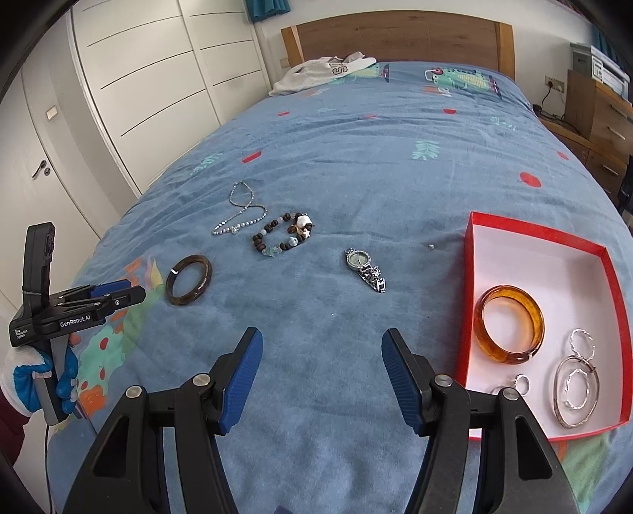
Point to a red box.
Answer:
(605, 253)

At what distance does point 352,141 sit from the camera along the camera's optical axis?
430 millimetres

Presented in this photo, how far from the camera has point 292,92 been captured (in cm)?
104.9

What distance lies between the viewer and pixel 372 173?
0.338 metres

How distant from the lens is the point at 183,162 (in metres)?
0.653

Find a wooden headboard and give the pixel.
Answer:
(395, 35)

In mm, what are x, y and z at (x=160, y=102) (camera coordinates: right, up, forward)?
(-845, 876, 832)

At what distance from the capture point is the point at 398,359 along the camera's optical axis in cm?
9.3

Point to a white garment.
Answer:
(320, 73)

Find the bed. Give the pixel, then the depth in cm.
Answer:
[395,157], 36.4 cm

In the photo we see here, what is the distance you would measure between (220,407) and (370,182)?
32.5 cm

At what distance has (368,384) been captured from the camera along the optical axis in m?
0.166

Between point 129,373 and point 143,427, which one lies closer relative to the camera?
point 143,427

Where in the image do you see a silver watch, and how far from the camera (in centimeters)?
[365, 271], 23.2 centimeters

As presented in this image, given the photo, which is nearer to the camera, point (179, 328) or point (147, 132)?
point (179, 328)

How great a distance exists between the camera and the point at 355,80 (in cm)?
94.9

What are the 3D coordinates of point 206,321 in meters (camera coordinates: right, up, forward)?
(-0.127, -0.056, 0.241)

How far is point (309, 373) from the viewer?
7.25 inches

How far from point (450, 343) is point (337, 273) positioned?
125 mm

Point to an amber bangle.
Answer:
(508, 324)

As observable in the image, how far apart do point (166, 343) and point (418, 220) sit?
326mm

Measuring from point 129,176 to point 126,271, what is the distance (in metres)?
0.860

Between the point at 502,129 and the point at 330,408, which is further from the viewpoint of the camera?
the point at 502,129
